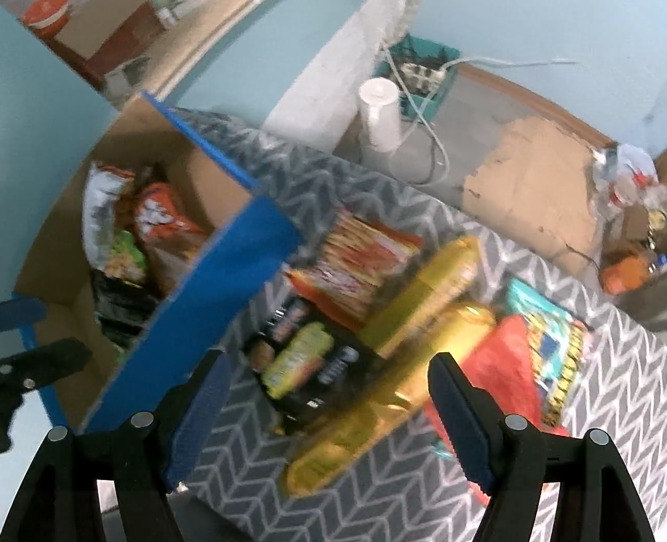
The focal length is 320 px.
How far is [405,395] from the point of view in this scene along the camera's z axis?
0.21 m

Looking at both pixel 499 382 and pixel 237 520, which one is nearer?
pixel 499 382

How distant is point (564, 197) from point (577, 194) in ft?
0.22

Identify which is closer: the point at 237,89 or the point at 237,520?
the point at 237,520

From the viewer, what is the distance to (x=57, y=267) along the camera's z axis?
0.941ft

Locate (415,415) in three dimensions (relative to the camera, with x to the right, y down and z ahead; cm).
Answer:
(6.9, 12.0, 24.1)

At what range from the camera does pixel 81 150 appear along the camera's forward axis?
32.0cm

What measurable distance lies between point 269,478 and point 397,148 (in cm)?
104.2

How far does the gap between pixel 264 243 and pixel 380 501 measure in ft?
0.80

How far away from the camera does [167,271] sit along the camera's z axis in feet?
0.80

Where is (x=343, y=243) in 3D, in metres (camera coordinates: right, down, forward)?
(0.008, -0.020, 0.236)

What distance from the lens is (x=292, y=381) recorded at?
0.22m

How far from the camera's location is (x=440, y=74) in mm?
977

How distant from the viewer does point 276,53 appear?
562 mm

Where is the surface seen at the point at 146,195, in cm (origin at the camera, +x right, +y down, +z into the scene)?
(-17.4, -7.1, 25.6)

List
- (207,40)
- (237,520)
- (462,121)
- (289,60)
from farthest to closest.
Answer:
(462,121)
(289,60)
(207,40)
(237,520)

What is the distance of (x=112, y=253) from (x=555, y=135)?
138.7 centimetres

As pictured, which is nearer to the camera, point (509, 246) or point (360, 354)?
point (360, 354)

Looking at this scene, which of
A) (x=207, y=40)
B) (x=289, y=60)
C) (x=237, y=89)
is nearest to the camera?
(x=207, y=40)

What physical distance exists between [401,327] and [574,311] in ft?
0.57

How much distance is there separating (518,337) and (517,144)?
107.0cm

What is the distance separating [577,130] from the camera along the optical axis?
2.981 ft

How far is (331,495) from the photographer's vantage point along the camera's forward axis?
235 millimetres
